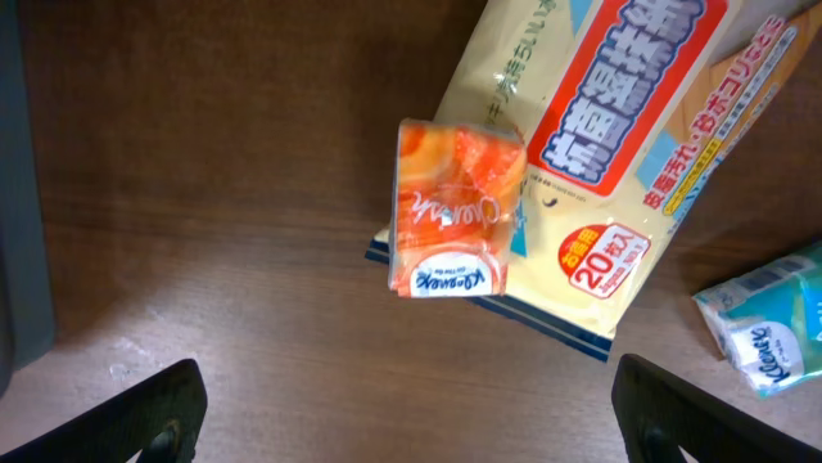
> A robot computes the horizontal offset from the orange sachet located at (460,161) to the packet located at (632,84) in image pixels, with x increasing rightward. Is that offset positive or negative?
positive
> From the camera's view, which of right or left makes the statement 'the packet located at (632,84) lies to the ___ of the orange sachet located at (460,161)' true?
right
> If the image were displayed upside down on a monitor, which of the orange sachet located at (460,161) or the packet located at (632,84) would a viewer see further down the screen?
the packet
